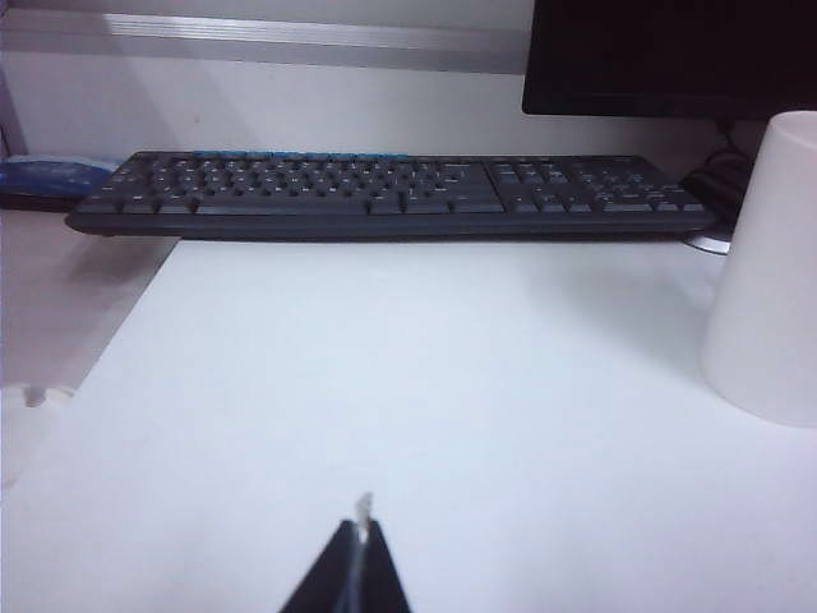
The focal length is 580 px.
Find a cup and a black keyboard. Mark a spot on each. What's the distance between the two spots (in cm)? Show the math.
Cup: at (769, 273), depth ≈ 24.5 cm
Black keyboard: at (384, 194), depth ≈ 41.9 cm
Difference in the image plane ≈ 18.5 cm
Depth difference = 41.9 - 24.5 = 17.4 cm
Distance = √(difference in the image plane² + depth difference²) = √(18.5² + 17.4²) = 25.4 cm
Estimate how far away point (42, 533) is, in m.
0.203
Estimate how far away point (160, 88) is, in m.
0.566
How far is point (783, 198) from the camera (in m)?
0.231
